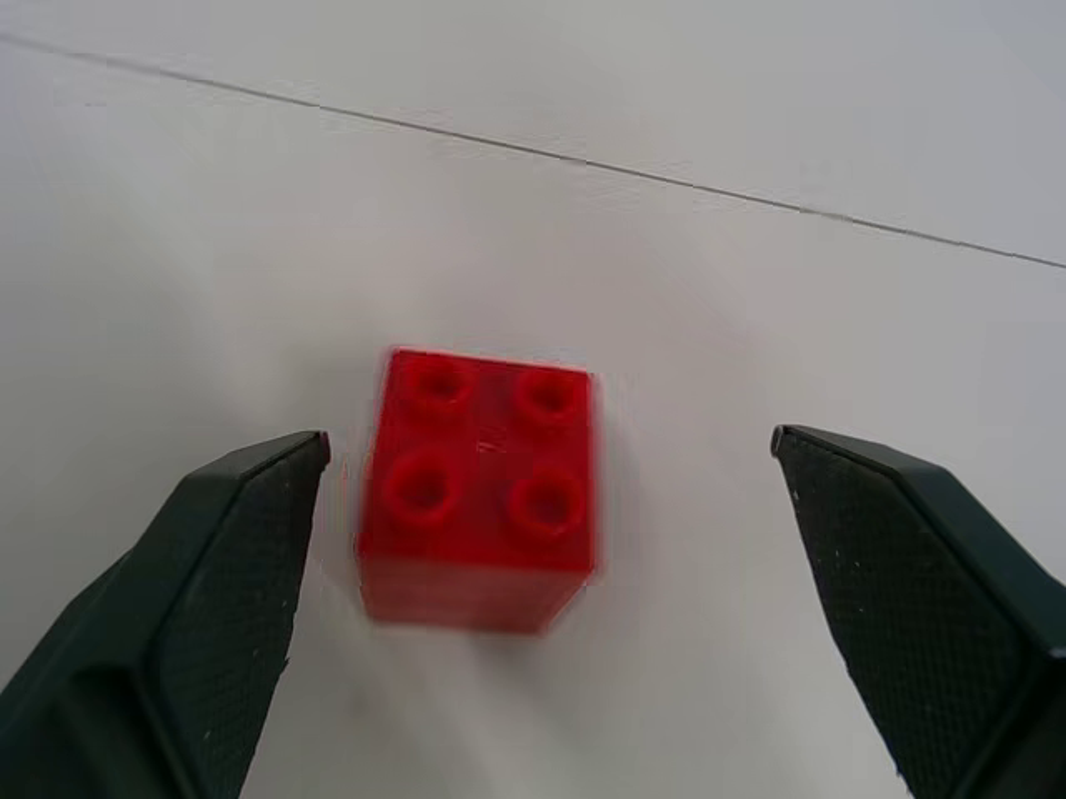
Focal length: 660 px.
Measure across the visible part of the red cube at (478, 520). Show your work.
True size ≈ 4.6 cm
Opposite edges: (468, 630), (493, 360)
Apparent size = √((493 - 468)² + (630 - 360)²) = 271 px
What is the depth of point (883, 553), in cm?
7.3
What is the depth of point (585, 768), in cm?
10.3
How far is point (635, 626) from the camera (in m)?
0.112
